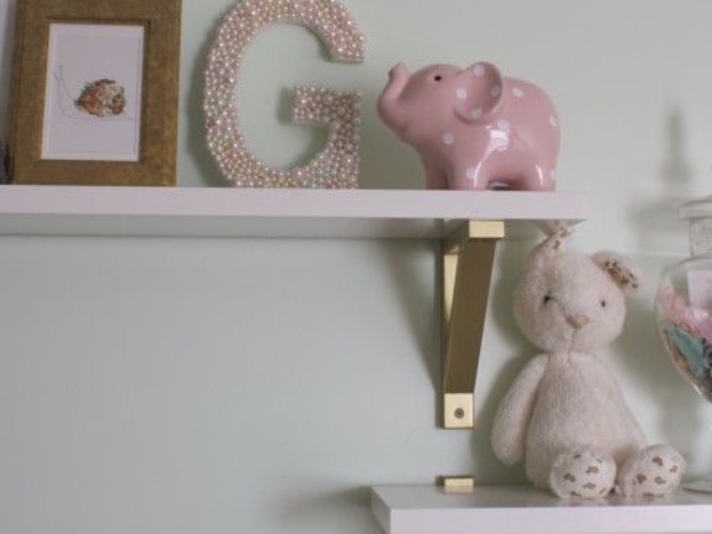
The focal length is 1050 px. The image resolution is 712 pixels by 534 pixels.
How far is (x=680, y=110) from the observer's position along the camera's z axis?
3.65 feet

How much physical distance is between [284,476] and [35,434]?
24 centimetres

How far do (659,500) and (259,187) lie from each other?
47 cm

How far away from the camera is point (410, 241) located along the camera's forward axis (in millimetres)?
1071

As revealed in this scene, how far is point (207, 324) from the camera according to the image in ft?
3.45

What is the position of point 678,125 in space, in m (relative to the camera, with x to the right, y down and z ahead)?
(0.34, -0.15, 1.11)

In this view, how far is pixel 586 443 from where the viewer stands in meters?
0.97

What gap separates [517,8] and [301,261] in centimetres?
36

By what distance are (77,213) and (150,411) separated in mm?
246

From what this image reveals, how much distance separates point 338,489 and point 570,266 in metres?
0.31

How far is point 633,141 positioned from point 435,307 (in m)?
0.28

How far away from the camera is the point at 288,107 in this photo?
1073 millimetres

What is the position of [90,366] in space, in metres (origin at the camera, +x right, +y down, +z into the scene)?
(-0.26, 0.10, 1.04)

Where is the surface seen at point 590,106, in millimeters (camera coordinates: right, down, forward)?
(249, -170, 1102)

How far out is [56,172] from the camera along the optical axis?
96 centimetres

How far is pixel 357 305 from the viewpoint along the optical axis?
3.48 ft

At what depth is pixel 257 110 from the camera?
107 cm

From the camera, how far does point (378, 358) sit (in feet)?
3.47
